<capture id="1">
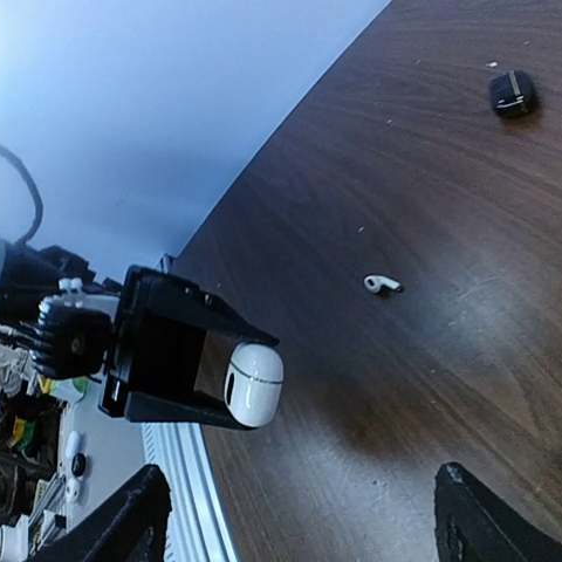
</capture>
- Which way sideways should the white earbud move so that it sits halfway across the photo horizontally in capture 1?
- left
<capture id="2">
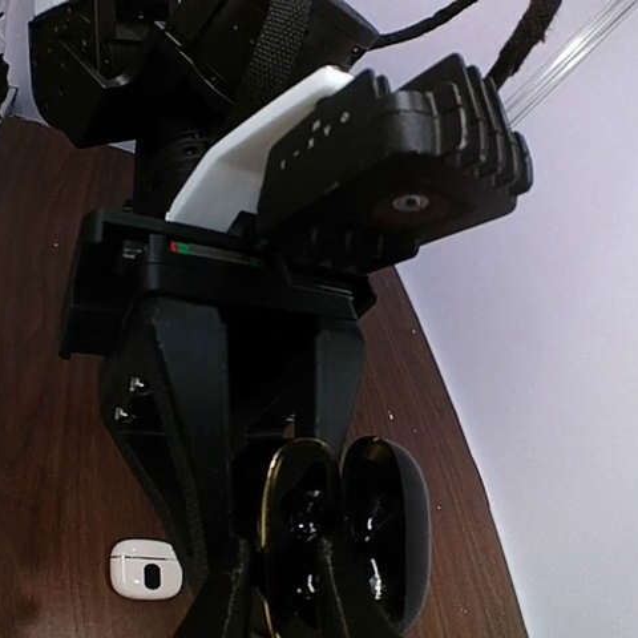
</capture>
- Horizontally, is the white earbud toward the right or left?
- left
